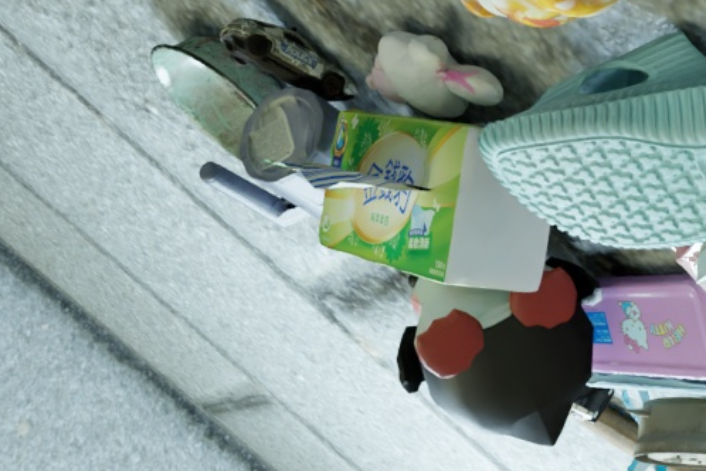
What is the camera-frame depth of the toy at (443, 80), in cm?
87.7
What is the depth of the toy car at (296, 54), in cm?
99.8
